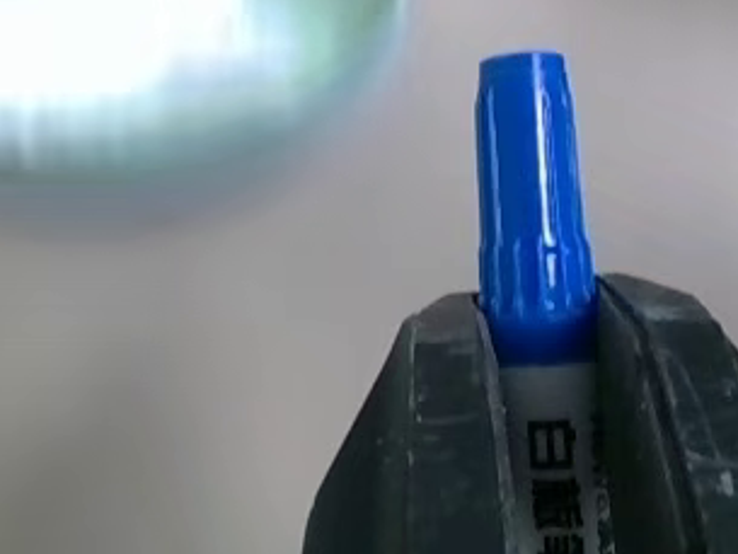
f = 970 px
**Question:** Does the blue-capped marker @ column 533, row 250 surpass 21mm in width?
**Answer:** No

